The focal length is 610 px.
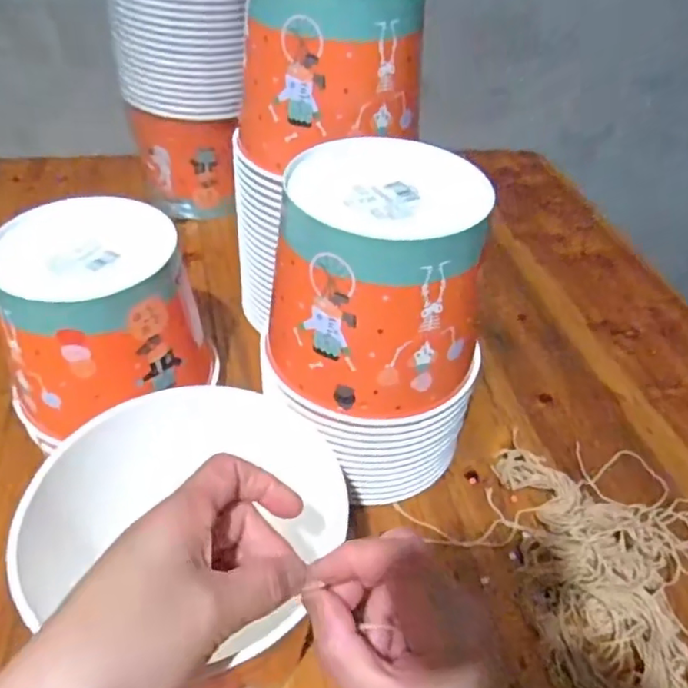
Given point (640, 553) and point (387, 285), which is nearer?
point (387, 285)

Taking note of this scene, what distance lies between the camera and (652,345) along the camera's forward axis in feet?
2.132

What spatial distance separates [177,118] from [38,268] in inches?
12.47

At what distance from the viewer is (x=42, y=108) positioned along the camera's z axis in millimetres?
854

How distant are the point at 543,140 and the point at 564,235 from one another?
34.6cm

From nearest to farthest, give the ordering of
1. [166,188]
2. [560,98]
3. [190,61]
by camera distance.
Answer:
[190,61] < [166,188] < [560,98]

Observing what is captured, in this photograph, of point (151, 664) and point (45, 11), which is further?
point (45, 11)

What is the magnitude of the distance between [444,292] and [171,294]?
0.680 feet

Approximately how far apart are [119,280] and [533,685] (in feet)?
1.255

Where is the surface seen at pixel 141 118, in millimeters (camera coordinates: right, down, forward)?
(-227, -253, 694)

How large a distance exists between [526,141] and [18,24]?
0.780m

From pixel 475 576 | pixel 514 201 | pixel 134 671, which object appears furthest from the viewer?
pixel 514 201

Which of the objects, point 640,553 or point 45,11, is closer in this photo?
point 640,553

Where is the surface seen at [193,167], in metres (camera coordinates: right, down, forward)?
(-0.177, -0.209, 0.730)

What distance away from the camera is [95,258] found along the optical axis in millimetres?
451

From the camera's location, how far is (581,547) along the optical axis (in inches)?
17.13

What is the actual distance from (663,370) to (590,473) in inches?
7.06

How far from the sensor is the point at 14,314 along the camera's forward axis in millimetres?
416

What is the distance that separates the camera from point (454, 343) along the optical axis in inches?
15.78

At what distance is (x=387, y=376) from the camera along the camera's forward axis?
1.292 ft

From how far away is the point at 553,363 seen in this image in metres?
0.608

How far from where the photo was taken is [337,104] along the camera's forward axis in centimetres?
45.3

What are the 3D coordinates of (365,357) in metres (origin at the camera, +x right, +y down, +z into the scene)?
(0.014, 0.008, 0.386)
